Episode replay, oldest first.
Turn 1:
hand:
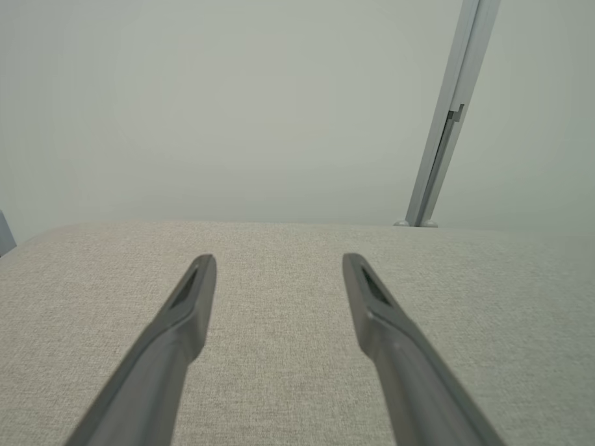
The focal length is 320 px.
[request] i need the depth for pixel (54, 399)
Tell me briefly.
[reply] Maybe 7.5 inches.
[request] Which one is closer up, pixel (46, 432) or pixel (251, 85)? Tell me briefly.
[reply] It looks like pixel (46, 432) is nearer.
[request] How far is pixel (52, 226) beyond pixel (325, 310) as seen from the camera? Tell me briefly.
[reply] Depth difference is 18.2 inches.
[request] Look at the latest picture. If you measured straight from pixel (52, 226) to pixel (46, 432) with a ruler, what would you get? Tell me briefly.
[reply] Roughly 28.8 inches.
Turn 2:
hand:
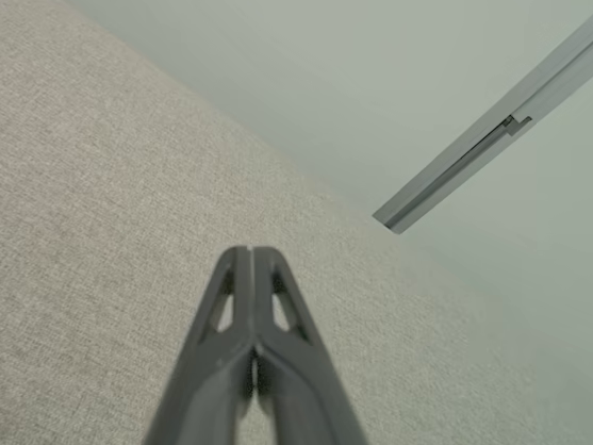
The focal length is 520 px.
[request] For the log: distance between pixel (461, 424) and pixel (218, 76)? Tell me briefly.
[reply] approx 22.2 inches
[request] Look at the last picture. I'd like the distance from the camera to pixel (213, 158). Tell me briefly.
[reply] Somewhere near 14.8 inches.
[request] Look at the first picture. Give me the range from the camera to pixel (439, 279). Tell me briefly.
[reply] The camera is 13.1 inches from pixel (439, 279).
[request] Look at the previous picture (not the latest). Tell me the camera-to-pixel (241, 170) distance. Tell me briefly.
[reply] 27.7 inches.
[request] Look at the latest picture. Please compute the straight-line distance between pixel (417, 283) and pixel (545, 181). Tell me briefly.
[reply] My estimate is 18.5 inches.
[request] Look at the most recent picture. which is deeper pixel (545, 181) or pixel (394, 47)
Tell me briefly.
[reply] I think pixel (545, 181).
